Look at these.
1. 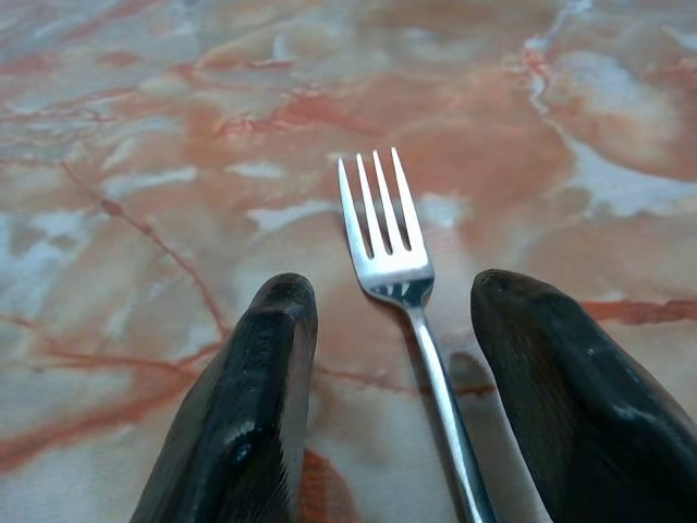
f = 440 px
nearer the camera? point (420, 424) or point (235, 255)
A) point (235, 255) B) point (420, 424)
B
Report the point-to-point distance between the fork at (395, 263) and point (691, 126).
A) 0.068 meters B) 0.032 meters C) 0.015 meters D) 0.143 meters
D
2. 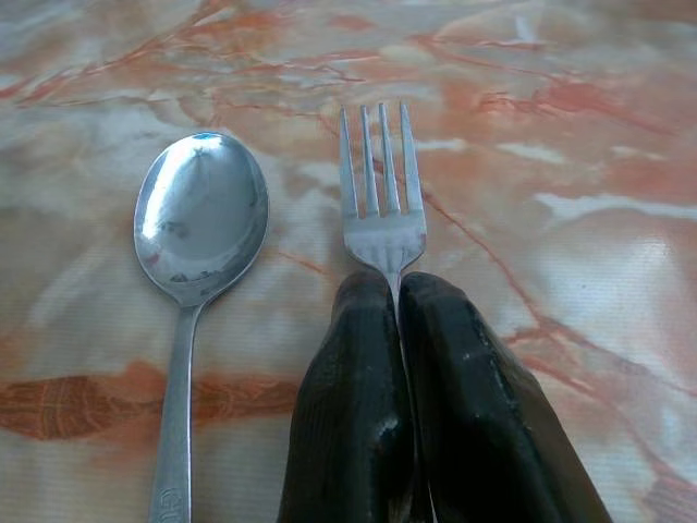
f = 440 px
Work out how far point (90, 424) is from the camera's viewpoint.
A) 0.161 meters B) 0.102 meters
B
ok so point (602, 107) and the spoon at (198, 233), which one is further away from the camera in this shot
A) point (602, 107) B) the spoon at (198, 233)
A
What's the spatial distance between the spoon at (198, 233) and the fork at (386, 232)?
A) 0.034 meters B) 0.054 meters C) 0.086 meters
B
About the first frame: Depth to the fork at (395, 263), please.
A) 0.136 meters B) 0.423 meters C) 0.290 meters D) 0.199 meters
A
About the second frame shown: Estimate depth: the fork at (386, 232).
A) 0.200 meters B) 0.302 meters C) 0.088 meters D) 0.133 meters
D
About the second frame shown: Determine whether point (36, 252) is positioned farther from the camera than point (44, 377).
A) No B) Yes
B
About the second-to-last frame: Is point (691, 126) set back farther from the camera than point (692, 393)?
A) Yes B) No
A
